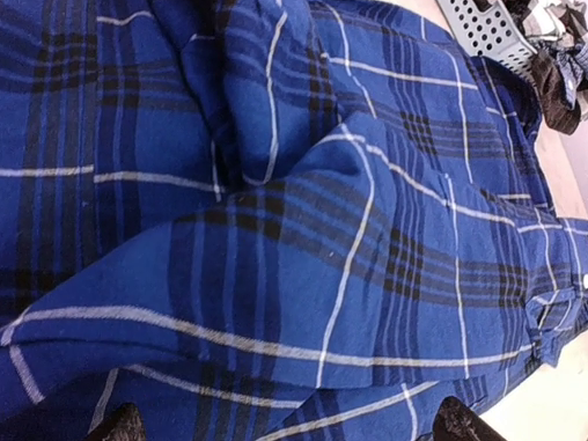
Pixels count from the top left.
The cloth seen at column 259, row 233 or the basket seen at column 473, row 7, farther from camera?
basket
I want to know how far the point at column 556, row 223 is from the camera. In centimeters, please. Leave out the unit.
32
what depth is the point at column 552, row 132 at
In centimeters, please. Leave out the unit.
59
ok so the point at column 195, row 192 and the point at column 552, row 208, which one is further away from the camera in this shot
point at column 552, row 208
what depth is the point at column 514, row 193 at
In centimeters, please. Leave out the unit.
35
What's the depth of the point at column 199, row 36 in this frame? In centimeters, please. Leave out the unit.
19
